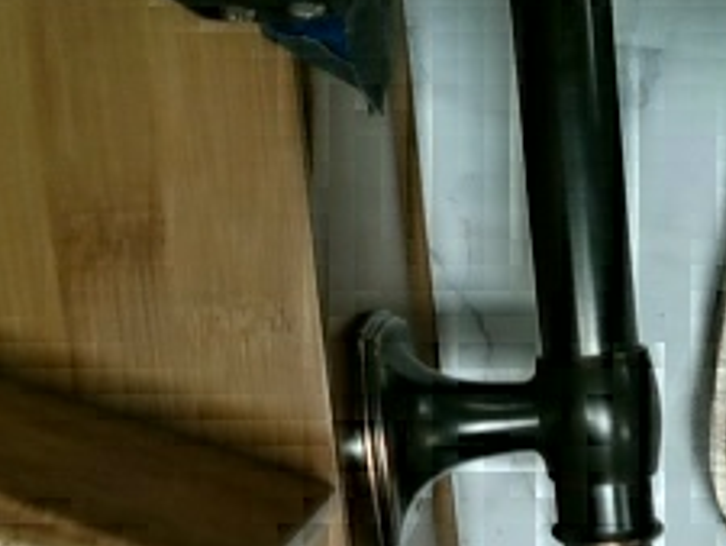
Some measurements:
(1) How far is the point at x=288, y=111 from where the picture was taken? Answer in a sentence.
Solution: The distance from the camera to the point at x=288, y=111 is 0.177 m.
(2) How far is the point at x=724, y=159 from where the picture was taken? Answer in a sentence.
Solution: The distance from the camera to the point at x=724, y=159 is 0.279 m.
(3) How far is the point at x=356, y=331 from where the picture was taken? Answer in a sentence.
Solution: The distance from the camera to the point at x=356, y=331 is 0.206 m.
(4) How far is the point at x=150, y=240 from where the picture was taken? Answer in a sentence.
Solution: The distance from the camera to the point at x=150, y=240 is 0.184 m.
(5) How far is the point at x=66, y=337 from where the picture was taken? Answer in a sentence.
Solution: The distance from the camera to the point at x=66, y=337 is 0.189 m.
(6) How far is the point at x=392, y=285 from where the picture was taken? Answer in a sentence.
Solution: The distance from the camera to the point at x=392, y=285 is 0.249 m.
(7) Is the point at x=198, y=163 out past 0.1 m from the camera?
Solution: yes
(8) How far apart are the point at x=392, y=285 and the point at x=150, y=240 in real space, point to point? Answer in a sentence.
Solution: In the real scene, the point at x=392, y=285 and the point at x=150, y=240 are separated by 0.080 m, point to point.
